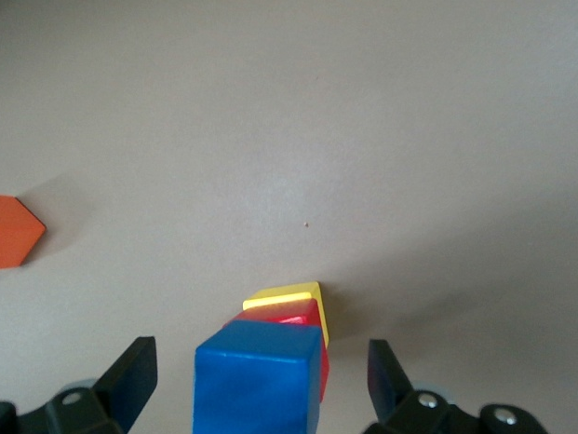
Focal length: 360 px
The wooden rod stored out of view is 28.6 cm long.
**Figure out the depth difference between the surface at [563, 206] and the closer surface at [304, 326]
No need to be exact.**
69 millimetres

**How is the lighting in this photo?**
The lighting is soft and somewhat dim, with blurry shadows falling on the grey surface.

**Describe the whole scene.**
A blue, a red and a yellow block are grouped at the bottom of the photo, between two black gripper fingers. An orange block sits at the left edge, and the rest is a plain light grey surface with soft shadows.

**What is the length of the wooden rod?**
28.6 cm

**Checking: how far is the blue cube at [258, 385] from the surface at [362, 186]? No need to be exact.**
180 millimetres

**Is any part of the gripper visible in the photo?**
Yes, two black gripper fingers are visible at the bottom of the photo.

**How far away does the blue cube at [258, 385] sit from the point where this was shot? No need to be exact.**
146 millimetres

**Depth to the surface at [508, 377], please. No need to be exact.**
259 millimetres

